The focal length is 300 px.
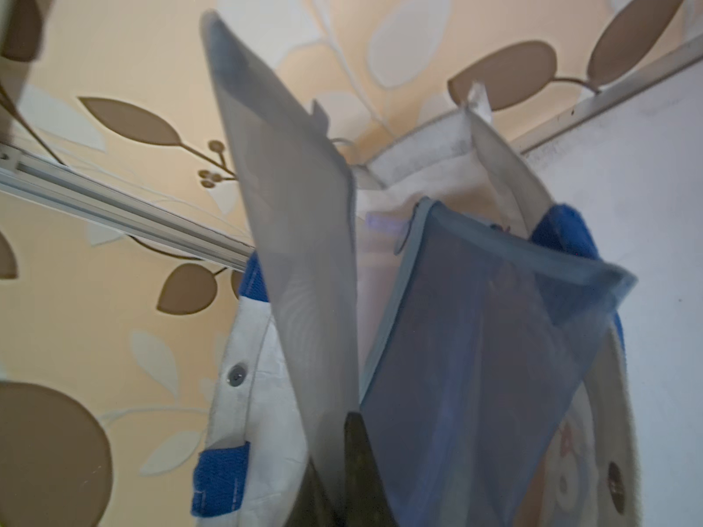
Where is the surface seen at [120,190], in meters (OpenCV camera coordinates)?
(-0.290, -0.085, 0.359)

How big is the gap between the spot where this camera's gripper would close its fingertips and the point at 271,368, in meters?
0.171

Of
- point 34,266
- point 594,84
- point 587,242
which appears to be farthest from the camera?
point 594,84

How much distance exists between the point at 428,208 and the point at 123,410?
0.372 meters

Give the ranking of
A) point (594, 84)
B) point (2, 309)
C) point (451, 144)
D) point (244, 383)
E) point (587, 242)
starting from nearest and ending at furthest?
point (587, 242)
point (451, 144)
point (244, 383)
point (2, 309)
point (594, 84)

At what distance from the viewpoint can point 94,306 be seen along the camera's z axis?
32.5cm

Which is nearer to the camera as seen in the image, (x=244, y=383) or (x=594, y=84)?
(x=244, y=383)

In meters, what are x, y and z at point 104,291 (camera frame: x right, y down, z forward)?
(-0.291, 0.031, 0.338)

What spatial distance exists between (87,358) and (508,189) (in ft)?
1.354

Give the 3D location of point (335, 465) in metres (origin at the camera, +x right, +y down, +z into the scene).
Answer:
(-0.004, 0.047, 0.072)

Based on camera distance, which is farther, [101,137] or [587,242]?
[101,137]

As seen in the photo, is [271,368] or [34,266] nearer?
[271,368]

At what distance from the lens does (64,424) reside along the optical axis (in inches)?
10.79

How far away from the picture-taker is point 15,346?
266mm

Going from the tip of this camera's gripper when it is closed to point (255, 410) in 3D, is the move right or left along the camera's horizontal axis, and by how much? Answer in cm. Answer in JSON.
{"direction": "left", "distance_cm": 7.5}

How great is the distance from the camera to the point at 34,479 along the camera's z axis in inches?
9.75

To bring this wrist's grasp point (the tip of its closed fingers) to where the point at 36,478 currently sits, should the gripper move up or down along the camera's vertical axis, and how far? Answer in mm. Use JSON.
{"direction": "down", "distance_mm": 126}

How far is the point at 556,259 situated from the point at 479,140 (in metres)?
0.072

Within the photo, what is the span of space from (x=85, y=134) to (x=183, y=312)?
224mm

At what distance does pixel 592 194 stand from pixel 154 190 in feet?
1.647

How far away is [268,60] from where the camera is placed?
0.255m

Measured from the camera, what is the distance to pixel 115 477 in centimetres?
29.0

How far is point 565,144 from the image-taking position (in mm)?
336

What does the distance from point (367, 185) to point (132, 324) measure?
0.339m

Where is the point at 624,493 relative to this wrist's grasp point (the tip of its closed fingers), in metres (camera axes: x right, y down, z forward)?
(0.090, 0.019, 0.002)

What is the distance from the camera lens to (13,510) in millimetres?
233

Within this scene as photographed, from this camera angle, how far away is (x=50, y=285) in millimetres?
301
